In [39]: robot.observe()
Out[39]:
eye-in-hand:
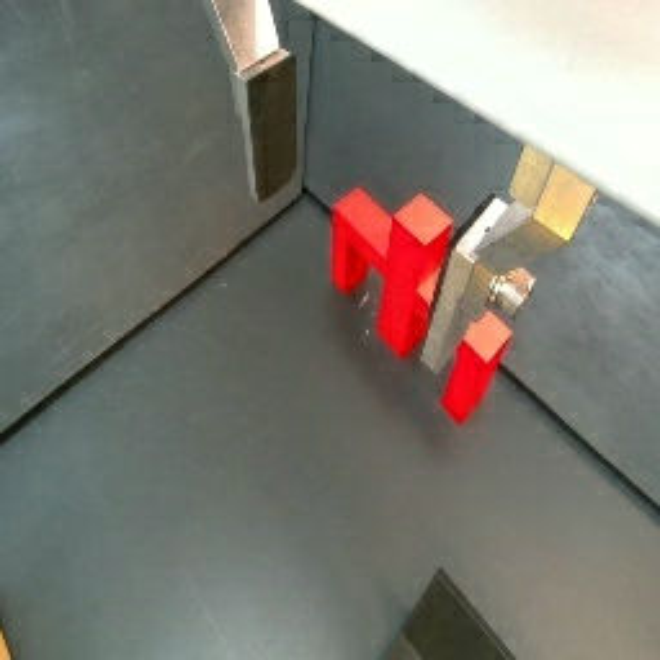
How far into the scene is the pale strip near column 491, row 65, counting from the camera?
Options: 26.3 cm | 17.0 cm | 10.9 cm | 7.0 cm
7.0 cm

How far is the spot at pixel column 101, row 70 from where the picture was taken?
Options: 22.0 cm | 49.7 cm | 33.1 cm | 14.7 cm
33.1 cm

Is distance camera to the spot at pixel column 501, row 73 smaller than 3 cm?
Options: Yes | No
No

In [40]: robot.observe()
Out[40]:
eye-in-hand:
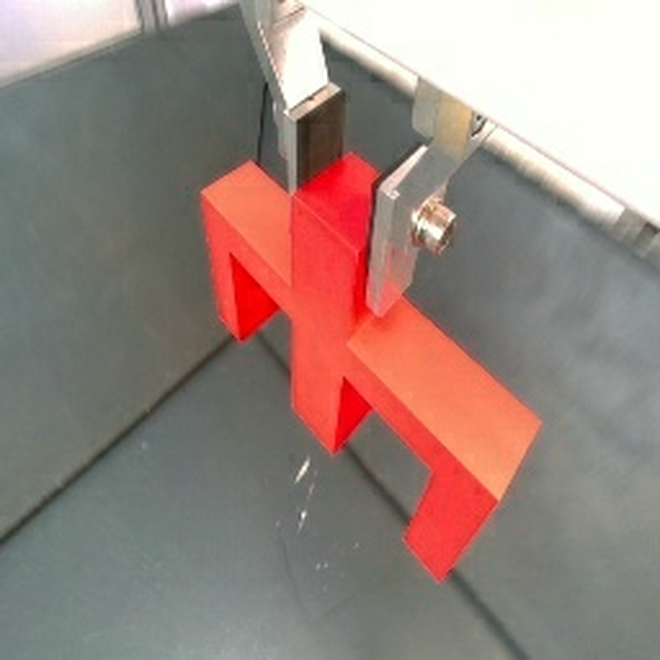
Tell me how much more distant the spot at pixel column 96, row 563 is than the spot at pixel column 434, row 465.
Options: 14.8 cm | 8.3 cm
14.8 cm

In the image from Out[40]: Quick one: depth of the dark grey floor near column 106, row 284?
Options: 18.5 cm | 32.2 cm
32.2 cm

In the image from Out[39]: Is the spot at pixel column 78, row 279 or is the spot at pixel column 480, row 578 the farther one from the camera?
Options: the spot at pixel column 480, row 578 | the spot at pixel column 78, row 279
the spot at pixel column 78, row 279

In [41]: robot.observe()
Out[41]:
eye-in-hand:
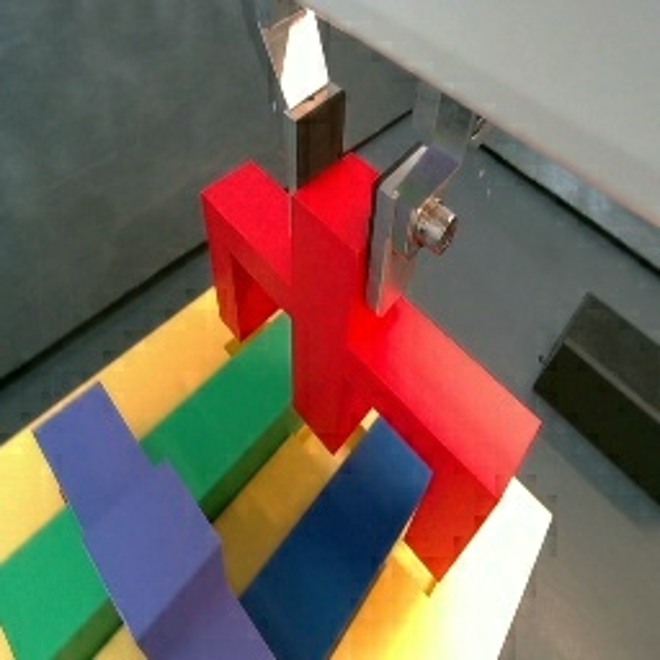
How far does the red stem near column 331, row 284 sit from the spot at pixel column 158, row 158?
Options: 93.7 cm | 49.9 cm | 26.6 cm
26.6 cm

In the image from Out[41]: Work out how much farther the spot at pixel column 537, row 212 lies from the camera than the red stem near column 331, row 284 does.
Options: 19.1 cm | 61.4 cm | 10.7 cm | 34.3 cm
34.3 cm

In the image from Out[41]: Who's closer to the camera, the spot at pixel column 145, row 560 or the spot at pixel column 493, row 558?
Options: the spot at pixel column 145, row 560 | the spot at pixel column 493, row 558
the spot at pixel column 145, row 560

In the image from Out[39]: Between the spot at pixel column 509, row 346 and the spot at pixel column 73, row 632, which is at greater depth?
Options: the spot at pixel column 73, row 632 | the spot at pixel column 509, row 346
the spot at pixel column 509, row 346

